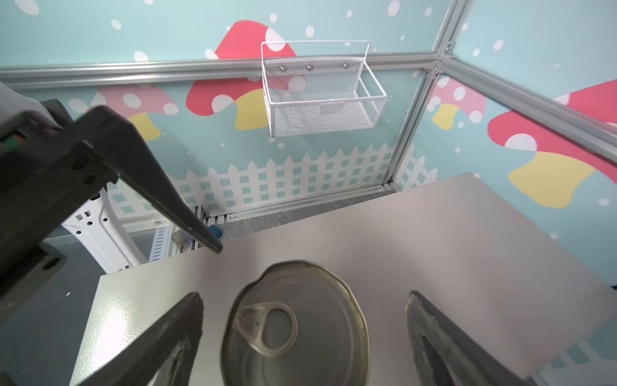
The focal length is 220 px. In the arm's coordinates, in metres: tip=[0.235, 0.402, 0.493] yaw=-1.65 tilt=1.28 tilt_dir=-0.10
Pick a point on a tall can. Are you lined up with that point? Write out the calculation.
Tall can: pixel (296, 331)
Where the gripper would land if lowered vertically: (297, 326)
Offset right in the picture: about -0.001 m
Offset up in the picture: about -0.002 m
Picture right, in the arm's axes = (cos(yaw), sin(yaw)) = (cos(-1.65), sin(-1.65)) = (-0.079, -0.997)
Picture up, in the arm's axes = (-sin(yaw), cos(yaw)) = (0.997, -0.079)
Move = offset right * picture right + offset up * picture up = -0.001 * (-0.079, -0.997) + (-0.002) * (0.997, -0.079) = (-0.002, 0.001) m
Goal = tip + move = (0.235, 0.402) + (-0.002, 0.001) = (0.233, 0.403) m
Length of the move = sqrt((-0.002)^2 + 0.001^2) = 0.002 m
Lined up (within 0.02 m)? 0.002 < 0.02, so yes
